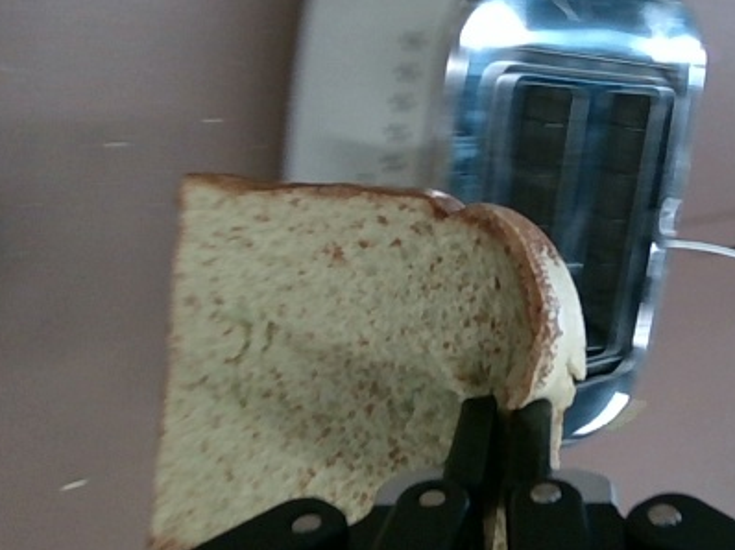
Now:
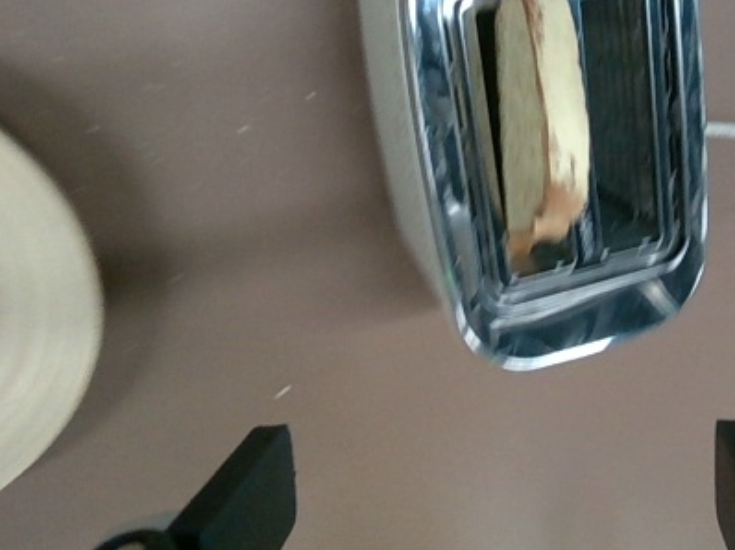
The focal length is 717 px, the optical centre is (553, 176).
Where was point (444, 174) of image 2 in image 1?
hidden
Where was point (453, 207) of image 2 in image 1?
hidden
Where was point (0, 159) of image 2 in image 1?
out of view
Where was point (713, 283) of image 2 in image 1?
hidden
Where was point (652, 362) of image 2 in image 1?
hidden
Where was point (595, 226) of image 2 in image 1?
hidden
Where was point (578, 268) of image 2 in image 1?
hidden
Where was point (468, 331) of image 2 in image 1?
hidden
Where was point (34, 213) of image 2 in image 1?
out of view
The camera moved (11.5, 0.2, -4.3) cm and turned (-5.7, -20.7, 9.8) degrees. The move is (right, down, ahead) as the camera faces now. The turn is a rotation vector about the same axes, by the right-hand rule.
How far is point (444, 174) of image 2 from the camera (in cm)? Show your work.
Match in image 1: hidden, so can't triangulate
Depth by eye: about 33.1 cm
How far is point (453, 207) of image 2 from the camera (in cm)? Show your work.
Match in image 1: hidden, so can't triangulate
Depth by eye: about 33.6 cm
